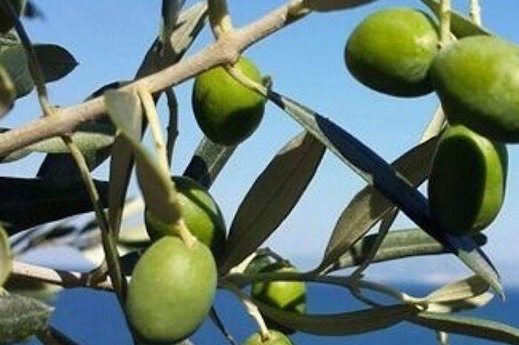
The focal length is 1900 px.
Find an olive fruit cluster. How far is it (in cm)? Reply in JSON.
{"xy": [468, 102], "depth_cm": 34.8}
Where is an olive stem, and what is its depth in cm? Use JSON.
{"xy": [80, 111], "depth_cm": 36.7}
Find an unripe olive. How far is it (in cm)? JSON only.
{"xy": [494, 88], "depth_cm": 34.3}
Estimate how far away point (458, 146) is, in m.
0.372
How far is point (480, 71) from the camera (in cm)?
34.6
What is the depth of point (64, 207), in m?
0.463
